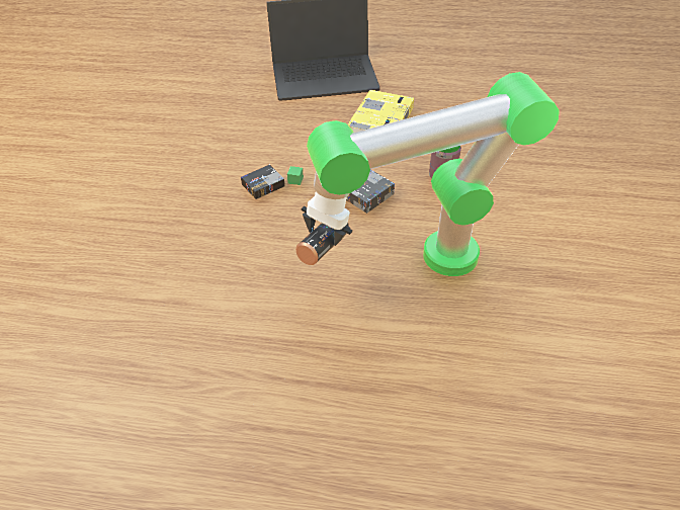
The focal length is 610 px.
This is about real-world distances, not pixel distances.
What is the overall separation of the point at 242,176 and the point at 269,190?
0.084 meters

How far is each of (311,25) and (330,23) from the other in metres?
0.063

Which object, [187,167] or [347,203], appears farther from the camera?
[187,167]

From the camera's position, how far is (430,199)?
61.83 inches

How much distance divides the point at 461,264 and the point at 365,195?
1.018ft

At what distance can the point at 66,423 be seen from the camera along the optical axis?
45.03 inches

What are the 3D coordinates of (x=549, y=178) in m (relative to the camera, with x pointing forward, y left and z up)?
(1.622, -0.547, 0.200)

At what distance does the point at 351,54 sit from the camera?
2.053 meters

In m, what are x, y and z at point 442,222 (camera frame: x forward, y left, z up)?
(1.330, -0.221, 0.071)

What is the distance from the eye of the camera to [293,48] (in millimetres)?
2011

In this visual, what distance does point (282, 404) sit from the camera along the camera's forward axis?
3.839 ft

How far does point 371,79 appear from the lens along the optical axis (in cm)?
195.3

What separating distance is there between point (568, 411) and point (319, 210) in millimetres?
599

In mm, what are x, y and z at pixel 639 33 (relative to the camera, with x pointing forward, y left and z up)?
(2149, -1026, 760)

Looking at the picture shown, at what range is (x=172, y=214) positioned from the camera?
154.6cm

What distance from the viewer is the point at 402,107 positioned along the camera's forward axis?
1.799m

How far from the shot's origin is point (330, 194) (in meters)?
1.158

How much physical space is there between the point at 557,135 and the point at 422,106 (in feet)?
1.293

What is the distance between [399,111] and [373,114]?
75 mm
